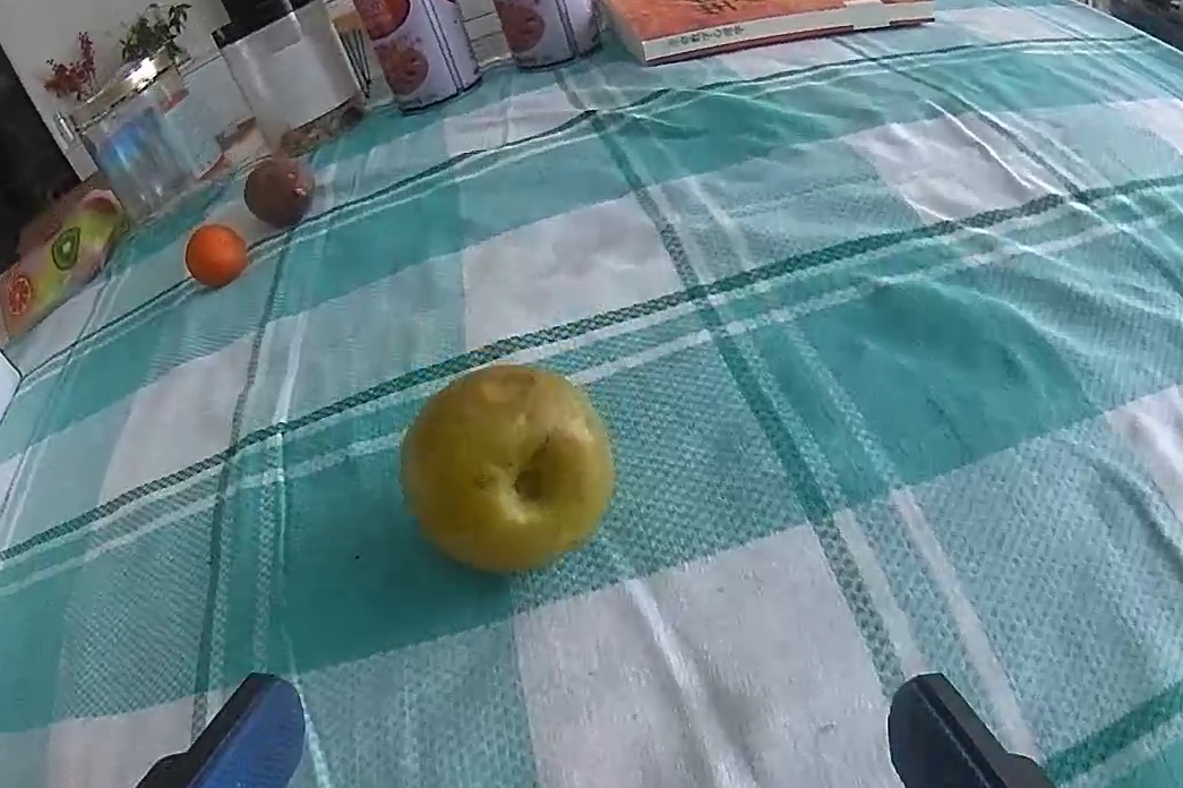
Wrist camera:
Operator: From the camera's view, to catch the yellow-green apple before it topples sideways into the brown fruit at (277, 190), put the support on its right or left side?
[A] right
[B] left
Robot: [B]
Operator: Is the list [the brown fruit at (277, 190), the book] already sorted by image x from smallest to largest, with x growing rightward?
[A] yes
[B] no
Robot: [A]
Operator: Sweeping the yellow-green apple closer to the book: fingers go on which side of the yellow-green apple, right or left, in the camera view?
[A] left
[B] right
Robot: [A]
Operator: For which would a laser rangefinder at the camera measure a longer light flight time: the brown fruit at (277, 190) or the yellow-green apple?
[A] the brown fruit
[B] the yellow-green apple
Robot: [A]
